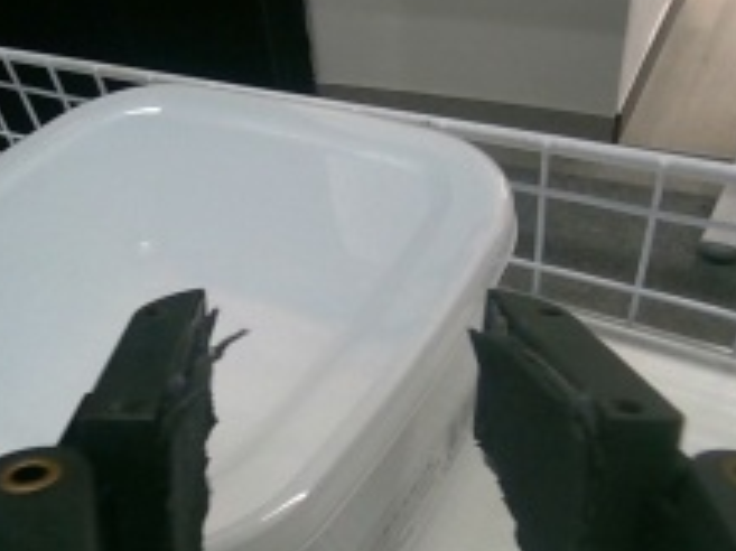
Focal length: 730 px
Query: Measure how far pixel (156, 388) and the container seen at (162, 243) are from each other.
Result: ~9.2 cm
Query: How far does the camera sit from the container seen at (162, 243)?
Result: ~15.8 cm
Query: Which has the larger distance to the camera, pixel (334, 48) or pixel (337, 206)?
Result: pixel (334, 48)
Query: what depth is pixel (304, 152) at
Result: ~16.6 cm
